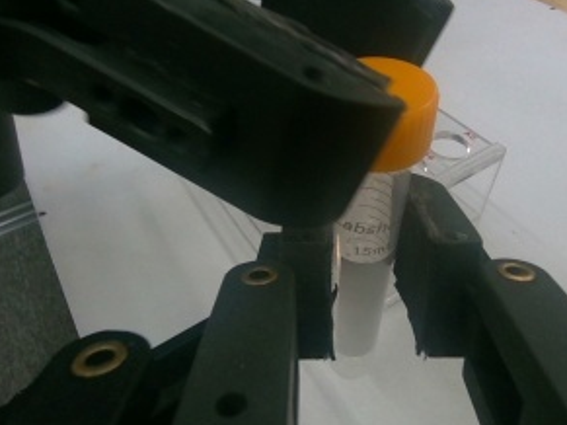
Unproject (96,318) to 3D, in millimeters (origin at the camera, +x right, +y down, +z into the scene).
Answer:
(-87, 50, 210)

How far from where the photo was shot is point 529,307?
2.35 inches

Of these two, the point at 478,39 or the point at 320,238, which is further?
the point at 478,39

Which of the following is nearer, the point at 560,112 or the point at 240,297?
the point at 240,297

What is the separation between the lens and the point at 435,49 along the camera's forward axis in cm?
36.1

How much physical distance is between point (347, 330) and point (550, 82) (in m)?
0.319

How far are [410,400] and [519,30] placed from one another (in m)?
0.370

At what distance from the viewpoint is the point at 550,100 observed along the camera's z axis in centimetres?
30.2

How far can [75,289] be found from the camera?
0.728 ft

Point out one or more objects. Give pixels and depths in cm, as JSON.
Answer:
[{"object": "tube", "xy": [363, 273], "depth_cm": 9.4}]

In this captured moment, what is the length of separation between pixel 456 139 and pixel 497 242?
80 millimetres

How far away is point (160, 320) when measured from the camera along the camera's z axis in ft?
0.672

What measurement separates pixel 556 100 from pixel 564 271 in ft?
0.548

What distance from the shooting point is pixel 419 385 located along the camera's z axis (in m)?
0.172

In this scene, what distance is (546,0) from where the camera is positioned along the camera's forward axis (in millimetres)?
457

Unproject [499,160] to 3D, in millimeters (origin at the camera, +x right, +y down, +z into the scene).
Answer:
(87, -21, 162)

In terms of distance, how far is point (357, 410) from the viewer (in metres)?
0.169

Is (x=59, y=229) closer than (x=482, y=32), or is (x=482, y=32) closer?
(x=59, y=229)
